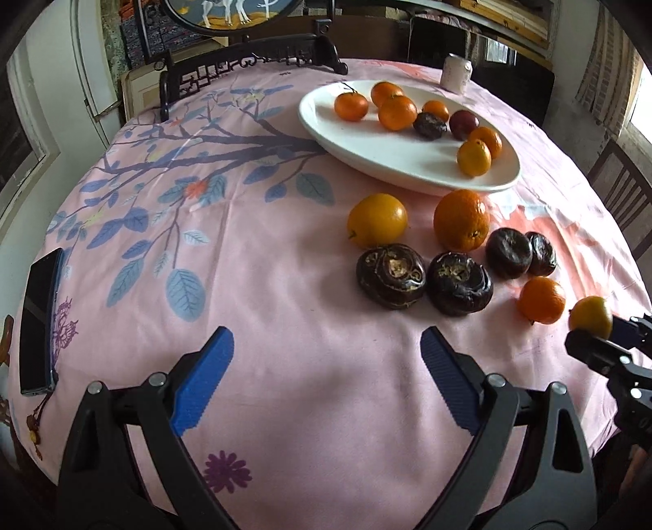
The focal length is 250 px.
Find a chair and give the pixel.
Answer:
(623, 192)

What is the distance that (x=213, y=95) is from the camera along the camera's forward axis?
1.178ft

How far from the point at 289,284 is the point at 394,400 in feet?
0.302

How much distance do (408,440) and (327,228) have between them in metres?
0.145

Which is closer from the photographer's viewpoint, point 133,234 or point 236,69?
point 133,234

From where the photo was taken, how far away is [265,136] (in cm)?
25.5

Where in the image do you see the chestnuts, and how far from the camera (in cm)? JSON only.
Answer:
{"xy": [391, 275], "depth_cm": 13.4}

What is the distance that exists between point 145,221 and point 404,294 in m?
0.221

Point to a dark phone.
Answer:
[39,321]

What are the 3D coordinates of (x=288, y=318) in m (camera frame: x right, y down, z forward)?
(-0.021, 0.034, 0.140)

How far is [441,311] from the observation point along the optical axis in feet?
0.459

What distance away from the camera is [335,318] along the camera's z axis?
141 millimetres

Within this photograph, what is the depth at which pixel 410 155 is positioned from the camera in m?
0.228

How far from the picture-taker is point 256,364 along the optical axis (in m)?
0.124

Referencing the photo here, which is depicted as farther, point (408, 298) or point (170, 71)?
point (170, 71)

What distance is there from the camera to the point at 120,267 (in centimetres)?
15.6

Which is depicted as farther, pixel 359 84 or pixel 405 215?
pixel 359 84

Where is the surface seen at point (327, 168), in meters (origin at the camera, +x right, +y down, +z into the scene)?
(0.002, -0.082, 0.217)

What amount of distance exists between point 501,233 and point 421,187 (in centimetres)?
7.2

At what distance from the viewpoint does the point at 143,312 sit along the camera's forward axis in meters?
0.136
